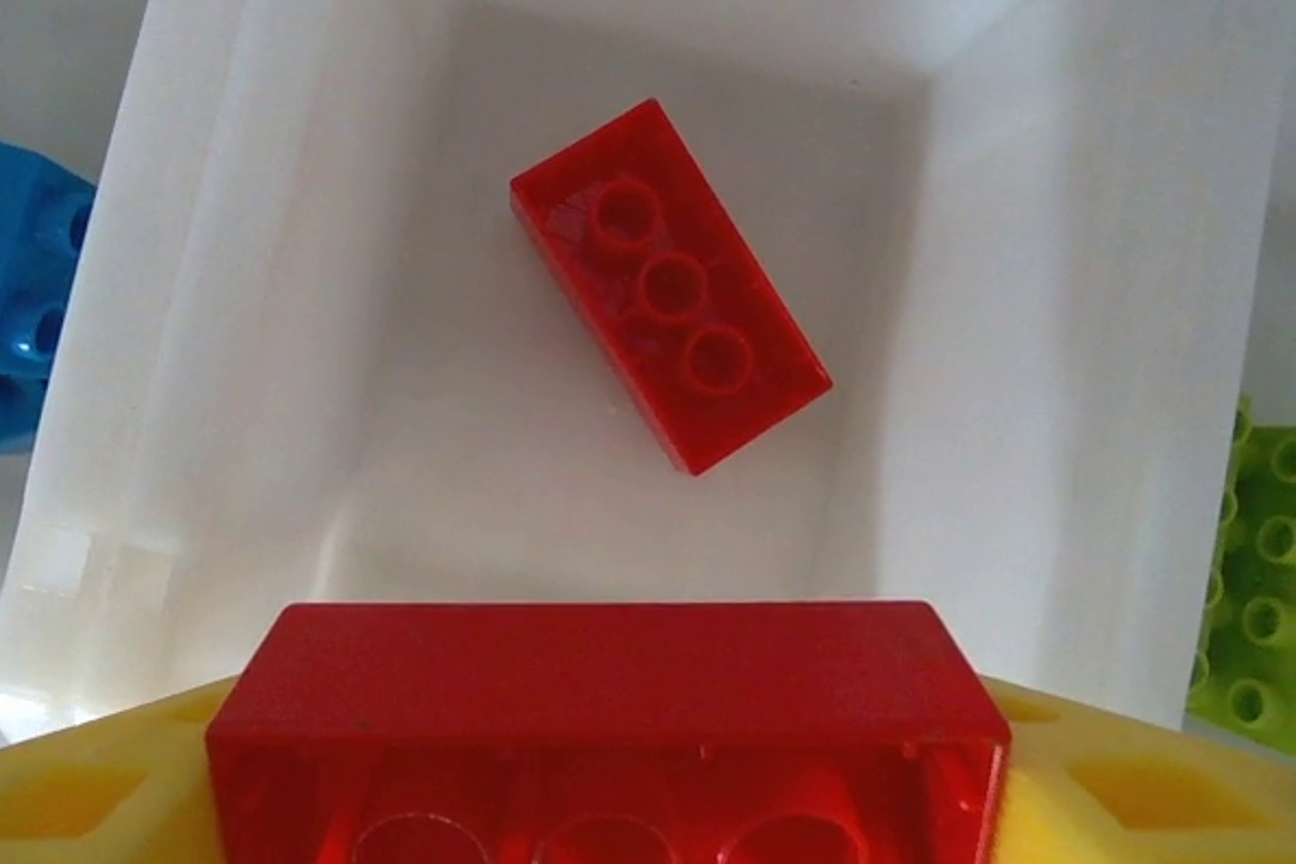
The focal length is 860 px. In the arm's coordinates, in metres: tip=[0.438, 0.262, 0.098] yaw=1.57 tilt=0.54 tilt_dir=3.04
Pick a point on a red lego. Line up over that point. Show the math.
Red lego: pixel (602, 699)
Going straight down, the gripper lands at: (605, 713)
Gap right in the image ~ -0.002 m
Gap up in the image ~ 0.009 m
Image right, in the arm's axes = (cos(yaw), sin(yaw)) = (cos(1.57), sin(1.57)) = (0.001, 1.000)
Image up, in the arm's axes = (-sin(yaw), cos(yaw)) = (-1.000, 0.001)
Move = gap right * image right + gap up * image up = -0.002 * (0.001, 1.000) + 0.009 * (-1.000, 0.001) = (-0.009, -0.002) m
New position = tip + move = (0.438, 0.262) + (-0.009, -0.002) = (0.429, 0.260) m
Length of the move = sqrt((-0.009)**2 + (-0.002)**2) = 0.009 m
Lined up already (within 0.02 m)? 0.009 < 0.02, so yes
